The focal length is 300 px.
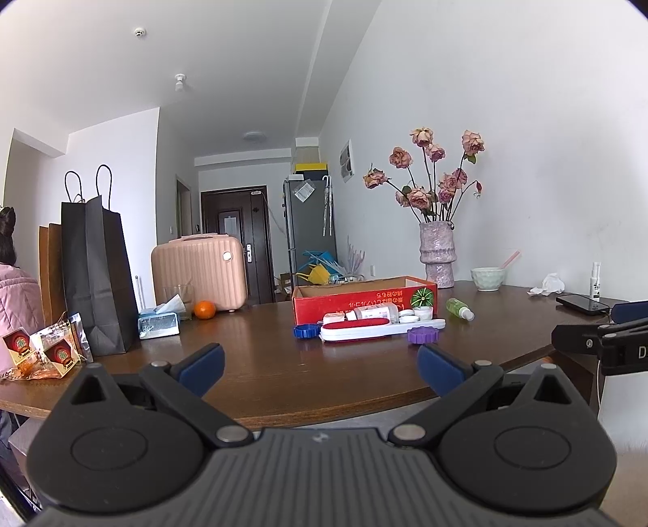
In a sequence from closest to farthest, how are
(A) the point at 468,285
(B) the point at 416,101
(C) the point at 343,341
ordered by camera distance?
(C) the point at 343,341, (A) the point at 468,285, (B) the point at 416,101

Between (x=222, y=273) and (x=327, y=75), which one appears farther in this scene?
(x=327, y=75)

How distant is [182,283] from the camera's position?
87.3cm

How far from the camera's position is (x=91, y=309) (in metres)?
0.486

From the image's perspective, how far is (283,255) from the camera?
17.292 feet

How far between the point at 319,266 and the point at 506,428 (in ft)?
10.386

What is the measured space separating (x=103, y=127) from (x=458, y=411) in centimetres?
399.9

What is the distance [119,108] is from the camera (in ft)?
8.027

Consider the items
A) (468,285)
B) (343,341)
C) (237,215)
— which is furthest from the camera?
(237,215)

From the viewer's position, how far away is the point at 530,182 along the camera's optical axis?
761mm

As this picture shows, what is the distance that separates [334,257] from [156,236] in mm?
2071

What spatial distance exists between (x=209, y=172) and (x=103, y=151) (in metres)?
2.452

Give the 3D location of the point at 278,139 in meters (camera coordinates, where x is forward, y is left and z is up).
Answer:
(4.370, 0.679, 2.043)

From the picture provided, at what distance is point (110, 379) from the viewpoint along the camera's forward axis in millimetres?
72

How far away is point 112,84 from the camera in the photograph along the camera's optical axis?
198.1 cm

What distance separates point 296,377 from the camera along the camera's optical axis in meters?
0.397

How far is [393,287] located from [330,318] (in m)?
0.346

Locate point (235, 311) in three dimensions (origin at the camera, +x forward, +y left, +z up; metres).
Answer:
(0.920, 0.275, -0.128)

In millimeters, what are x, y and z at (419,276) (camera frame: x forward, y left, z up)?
(1675, -557, -31)

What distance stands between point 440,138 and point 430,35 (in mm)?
550

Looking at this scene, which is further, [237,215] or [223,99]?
[237,215]

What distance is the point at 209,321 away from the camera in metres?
0.793

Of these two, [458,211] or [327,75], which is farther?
[327,75]
